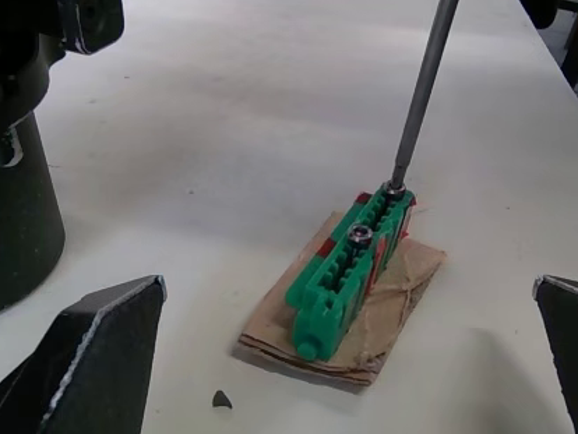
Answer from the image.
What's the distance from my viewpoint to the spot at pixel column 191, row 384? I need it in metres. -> It's about 0.101 metres away.
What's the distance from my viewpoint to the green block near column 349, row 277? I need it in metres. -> It's about 0.104 metres away.
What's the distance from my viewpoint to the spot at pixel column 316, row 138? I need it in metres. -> It's about 0.174 metres away.
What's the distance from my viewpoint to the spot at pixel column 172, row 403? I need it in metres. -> It's about 0.098 metres away.
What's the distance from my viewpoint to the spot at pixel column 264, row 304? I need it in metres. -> It's about 0.115 metres away.
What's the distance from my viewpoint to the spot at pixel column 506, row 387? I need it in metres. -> It's about 0.104 metres away.
